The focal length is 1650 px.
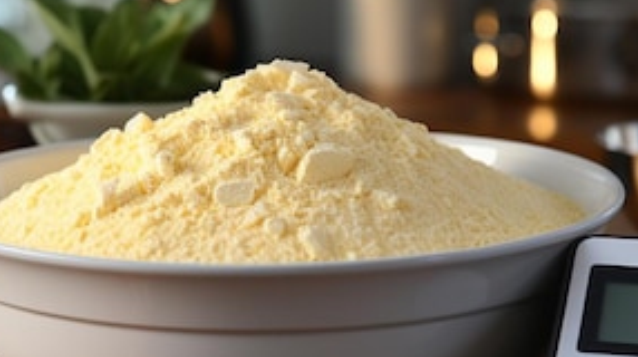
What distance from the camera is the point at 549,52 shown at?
2.43 meters

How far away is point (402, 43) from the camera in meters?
2.71

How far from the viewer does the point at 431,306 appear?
2.51 feet

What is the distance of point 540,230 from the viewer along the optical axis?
2.79 ft

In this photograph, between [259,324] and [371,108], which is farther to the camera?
[371,108]

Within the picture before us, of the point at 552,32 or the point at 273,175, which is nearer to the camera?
the point at 273,175

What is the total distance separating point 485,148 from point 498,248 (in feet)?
0.88

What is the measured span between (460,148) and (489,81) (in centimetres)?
153

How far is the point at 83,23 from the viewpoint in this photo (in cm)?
122

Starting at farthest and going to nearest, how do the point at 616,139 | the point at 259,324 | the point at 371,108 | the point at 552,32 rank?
1. the point at 552,32
2. the point at 616,139
3. the point at 371,108
4. the point at 259,324

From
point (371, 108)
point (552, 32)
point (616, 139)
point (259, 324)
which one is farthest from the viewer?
point (552, 32)

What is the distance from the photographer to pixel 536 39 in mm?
2437

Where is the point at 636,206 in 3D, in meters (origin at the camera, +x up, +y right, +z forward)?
(-0.02, 0.21, 1.13)

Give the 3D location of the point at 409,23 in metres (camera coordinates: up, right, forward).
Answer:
(0.25, 0.15, 2.70)

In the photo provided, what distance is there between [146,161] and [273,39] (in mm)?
2308

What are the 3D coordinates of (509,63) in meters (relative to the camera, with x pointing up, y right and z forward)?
(0.17, 0.28, 2.49)

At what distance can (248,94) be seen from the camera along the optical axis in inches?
34.1

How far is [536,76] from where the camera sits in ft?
8.06

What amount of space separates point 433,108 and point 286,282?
1775mm

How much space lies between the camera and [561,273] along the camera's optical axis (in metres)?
0.82

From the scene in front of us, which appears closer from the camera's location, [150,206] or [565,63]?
[150,206]

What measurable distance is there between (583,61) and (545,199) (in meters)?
1.53

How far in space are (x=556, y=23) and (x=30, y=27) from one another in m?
1.08
